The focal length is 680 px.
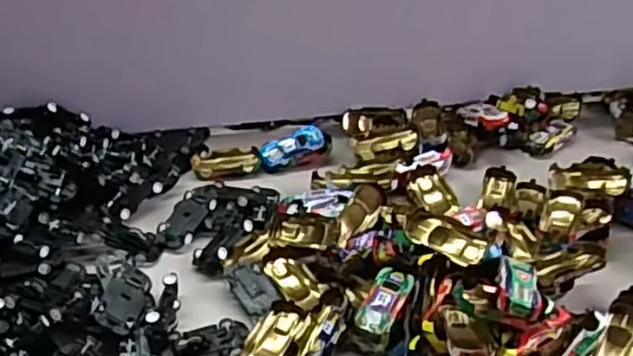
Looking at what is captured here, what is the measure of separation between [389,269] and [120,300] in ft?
0.64

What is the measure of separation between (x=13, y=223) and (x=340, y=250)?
0.25 metres

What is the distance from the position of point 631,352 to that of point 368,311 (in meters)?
0.18

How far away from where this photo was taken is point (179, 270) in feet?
1.76

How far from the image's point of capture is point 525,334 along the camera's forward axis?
0.46 metres

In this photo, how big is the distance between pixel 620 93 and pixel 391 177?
290 mm

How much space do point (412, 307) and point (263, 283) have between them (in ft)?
0.37

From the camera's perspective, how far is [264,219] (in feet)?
1.88

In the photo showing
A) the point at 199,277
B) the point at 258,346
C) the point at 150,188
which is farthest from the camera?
the point at 150,188

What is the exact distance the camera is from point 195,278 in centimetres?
53.4

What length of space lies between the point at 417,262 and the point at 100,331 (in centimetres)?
23.1

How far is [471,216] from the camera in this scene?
574 mm

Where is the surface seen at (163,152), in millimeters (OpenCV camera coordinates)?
(-145, -24, 639)

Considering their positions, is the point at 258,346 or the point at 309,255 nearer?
the point at 258,346

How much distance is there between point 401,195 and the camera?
0.60 m

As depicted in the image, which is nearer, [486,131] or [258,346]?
[258,346]

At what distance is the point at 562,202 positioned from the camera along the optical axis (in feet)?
1.90

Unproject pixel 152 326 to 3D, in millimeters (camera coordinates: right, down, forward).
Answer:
(-114, 103, 465)

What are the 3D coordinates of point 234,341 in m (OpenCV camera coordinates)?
(-0.058, 0.116, 0.476)

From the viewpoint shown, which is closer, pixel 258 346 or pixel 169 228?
pixel 258 346

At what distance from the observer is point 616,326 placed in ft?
1.58

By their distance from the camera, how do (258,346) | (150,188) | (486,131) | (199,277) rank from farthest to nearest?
(486,131)
(150,188)
(199,277)
(258,346)

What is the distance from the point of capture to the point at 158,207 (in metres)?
0.58
